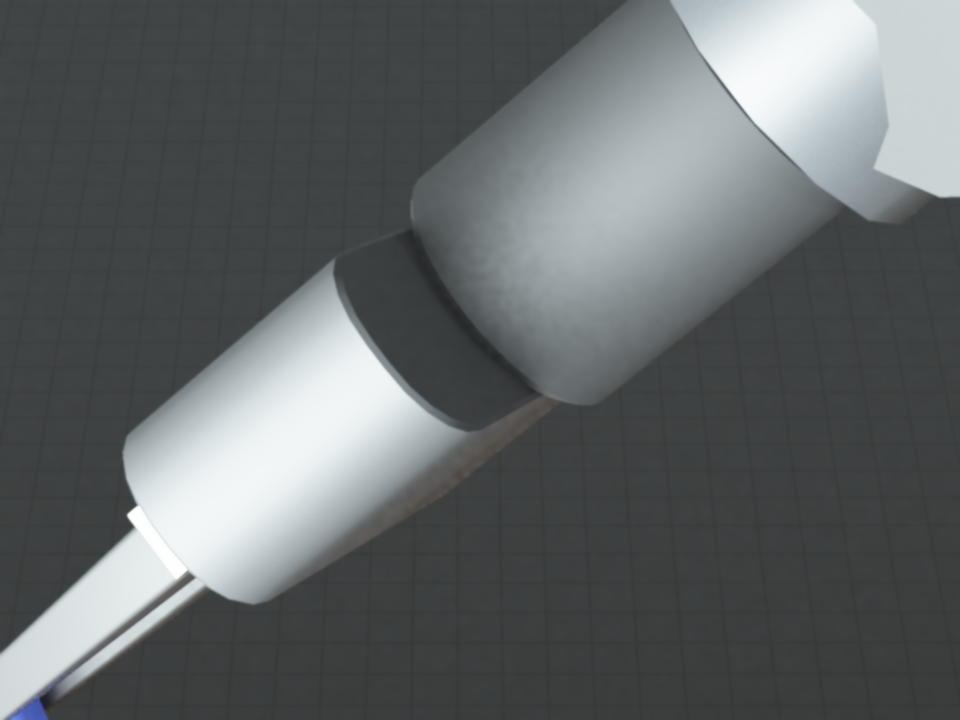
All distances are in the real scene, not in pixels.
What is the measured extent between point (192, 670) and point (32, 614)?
0.499 feet

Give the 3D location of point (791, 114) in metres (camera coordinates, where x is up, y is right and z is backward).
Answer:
(0.044, 0.056, -0.570)

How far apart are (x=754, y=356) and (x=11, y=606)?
0.724 metres

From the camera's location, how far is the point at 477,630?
2595mm

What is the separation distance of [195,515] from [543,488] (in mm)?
2151

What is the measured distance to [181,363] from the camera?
2.875 meters

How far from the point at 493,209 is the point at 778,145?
0.198 ft

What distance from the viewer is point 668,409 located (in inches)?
111.22

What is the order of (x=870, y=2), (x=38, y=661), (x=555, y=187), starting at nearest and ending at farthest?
(x=870, y=2) → (x=555, y=187) → (x=38, y=661)

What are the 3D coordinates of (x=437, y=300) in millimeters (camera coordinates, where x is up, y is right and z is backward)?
(11, -8, -608)

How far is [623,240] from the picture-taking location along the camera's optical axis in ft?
1.947

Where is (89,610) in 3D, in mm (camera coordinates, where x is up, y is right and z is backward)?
(-50, -78, -632)

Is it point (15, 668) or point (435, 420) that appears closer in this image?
point (435, 420)

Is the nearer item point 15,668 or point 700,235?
point 700,235

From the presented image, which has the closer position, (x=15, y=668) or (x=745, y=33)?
(x=745, y=33)

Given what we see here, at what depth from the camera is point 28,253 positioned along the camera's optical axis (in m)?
3.009

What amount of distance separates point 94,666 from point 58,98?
8.403 ft

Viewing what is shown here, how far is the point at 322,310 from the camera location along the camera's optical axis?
57.9 centimetres

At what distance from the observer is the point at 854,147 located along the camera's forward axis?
0.572m

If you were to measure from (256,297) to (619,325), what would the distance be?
2.363m

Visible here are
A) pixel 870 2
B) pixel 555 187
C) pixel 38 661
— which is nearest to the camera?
pixel 870 2

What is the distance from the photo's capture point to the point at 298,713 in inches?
99.12

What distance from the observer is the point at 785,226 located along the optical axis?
59.6 cm
